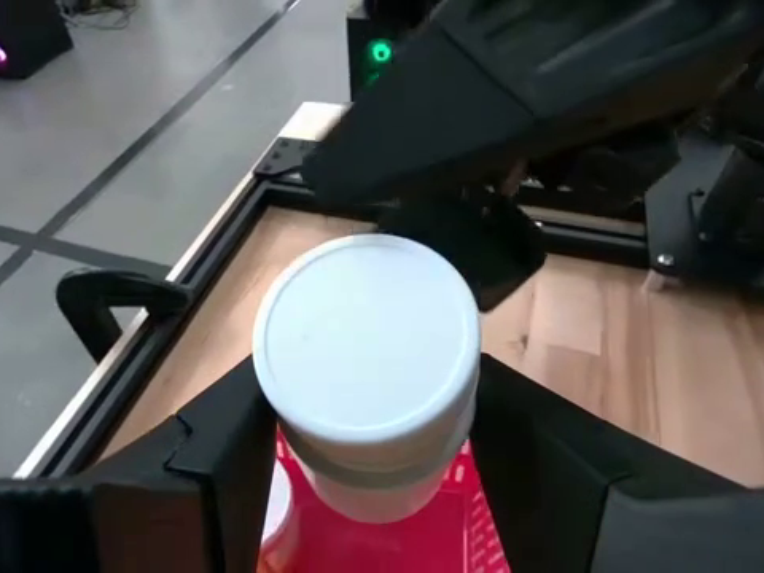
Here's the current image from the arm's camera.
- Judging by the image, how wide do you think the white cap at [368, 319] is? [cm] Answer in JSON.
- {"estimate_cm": 3.3}
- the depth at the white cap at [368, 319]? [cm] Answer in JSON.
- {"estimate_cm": 7.9}
